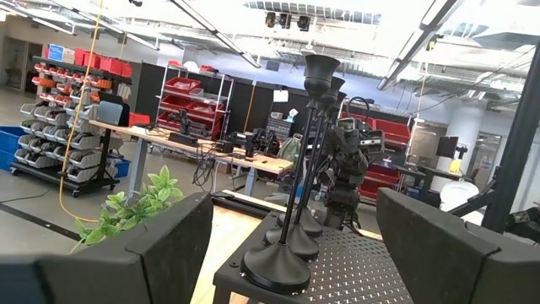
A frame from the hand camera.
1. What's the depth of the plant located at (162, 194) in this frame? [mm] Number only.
361
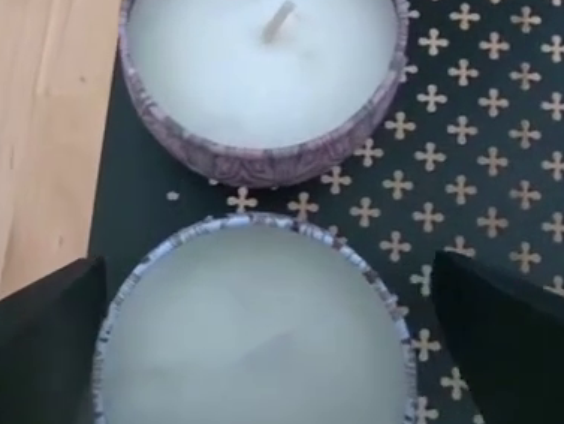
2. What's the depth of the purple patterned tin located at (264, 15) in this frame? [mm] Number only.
104
